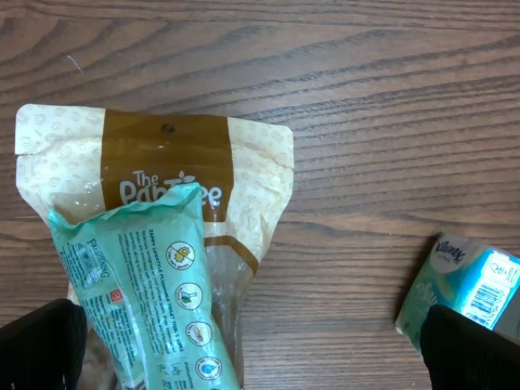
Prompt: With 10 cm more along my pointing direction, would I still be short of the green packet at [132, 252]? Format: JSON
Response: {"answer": false}

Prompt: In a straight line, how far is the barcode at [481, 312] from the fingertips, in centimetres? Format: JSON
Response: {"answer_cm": 16.2}

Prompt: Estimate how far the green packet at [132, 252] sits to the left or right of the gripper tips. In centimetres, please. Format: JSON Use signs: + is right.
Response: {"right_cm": -5.2}

